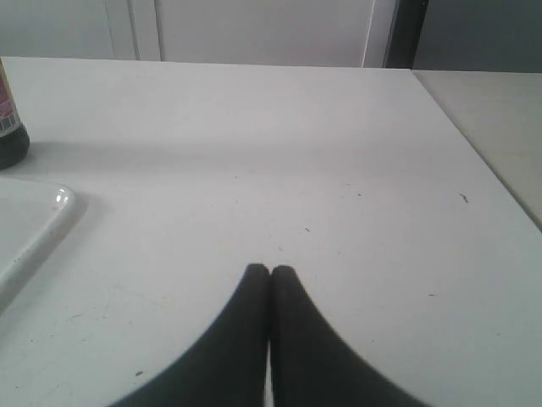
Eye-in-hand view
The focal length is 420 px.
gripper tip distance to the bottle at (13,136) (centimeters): 41
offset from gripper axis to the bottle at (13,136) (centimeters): left 25 and down 3
